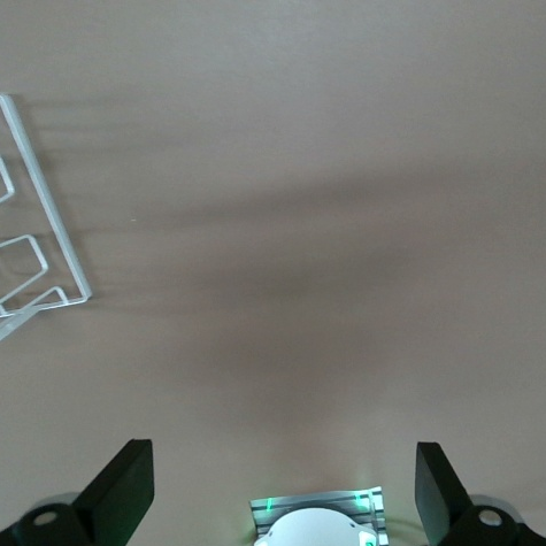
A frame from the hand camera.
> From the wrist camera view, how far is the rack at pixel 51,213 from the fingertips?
44.4 cm, roughly.
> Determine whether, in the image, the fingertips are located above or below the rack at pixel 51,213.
The fingertips appear below the rack at pixel 51,213 in the image.
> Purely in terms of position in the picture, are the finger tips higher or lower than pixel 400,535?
The finger tips are higher in the picture.
